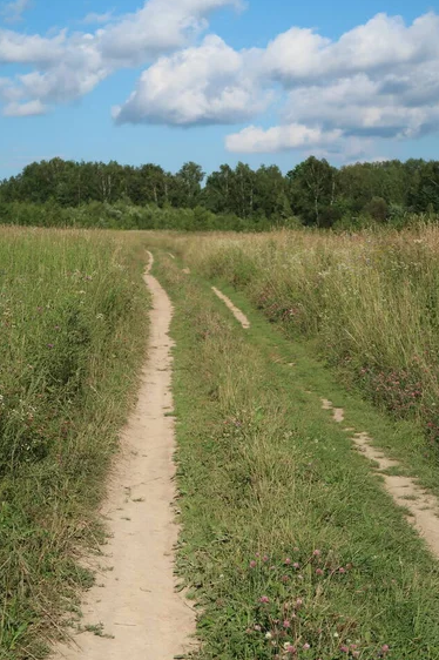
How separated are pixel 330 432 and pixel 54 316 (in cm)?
386

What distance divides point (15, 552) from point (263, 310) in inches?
497

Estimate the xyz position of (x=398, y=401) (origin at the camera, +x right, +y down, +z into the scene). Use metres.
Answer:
(2.21, 0.88, 8.18)

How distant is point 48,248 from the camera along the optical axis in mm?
13717

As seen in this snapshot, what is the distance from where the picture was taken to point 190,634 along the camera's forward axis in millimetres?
3968

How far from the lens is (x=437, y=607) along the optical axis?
4021 mm

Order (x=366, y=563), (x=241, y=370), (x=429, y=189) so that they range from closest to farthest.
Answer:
(x=366, y=563)
(x=241, y=370)
(x=429, y=189)

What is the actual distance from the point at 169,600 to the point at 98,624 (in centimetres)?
52

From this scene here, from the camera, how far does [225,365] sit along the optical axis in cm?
968

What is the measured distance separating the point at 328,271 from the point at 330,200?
46.2 metres

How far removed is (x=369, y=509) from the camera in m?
5.56

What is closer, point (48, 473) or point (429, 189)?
point (48, 473)

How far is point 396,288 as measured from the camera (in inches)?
423

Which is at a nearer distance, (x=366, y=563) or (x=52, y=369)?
(x=366, y=563)

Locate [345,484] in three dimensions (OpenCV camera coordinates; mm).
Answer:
(1115, 1364, 5856)

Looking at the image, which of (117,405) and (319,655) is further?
(117,405)

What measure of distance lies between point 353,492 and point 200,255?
23597mm

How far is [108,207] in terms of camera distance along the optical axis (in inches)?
2922

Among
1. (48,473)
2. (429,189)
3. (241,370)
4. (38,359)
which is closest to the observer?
(48,473)

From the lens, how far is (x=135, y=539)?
5.19 metres

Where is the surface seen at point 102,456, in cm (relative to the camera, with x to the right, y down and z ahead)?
(-114, 124, 647)

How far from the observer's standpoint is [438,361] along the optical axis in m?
8.39

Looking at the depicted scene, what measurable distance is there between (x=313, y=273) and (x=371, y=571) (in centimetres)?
1096
